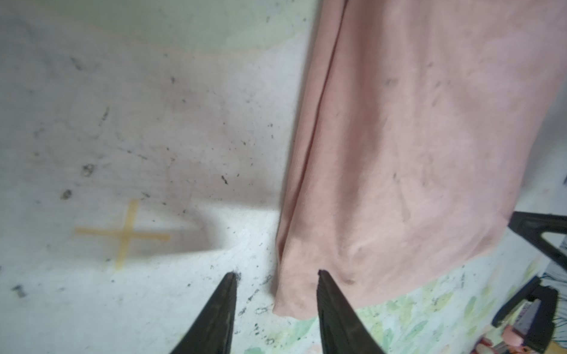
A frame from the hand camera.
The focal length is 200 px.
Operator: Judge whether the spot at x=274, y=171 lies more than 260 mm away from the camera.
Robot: no
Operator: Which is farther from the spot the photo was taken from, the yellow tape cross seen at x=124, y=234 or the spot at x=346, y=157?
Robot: spot at x=346, y=157
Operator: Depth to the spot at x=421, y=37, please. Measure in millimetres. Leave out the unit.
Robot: 93
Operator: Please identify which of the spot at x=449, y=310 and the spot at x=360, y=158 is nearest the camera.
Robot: spot at x=360, y=158
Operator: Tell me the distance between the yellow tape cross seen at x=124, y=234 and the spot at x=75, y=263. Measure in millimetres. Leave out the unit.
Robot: 20
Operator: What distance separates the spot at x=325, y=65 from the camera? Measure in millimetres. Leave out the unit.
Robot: 96
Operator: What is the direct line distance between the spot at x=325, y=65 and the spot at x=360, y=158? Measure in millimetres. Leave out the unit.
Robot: 47
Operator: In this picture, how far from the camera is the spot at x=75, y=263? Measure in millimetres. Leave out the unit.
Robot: 82
